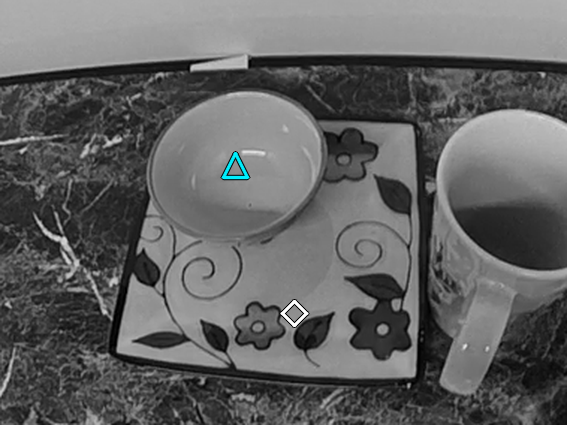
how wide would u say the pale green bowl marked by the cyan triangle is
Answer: About 118 mm.
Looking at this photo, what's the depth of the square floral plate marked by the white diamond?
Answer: About 335 mm.
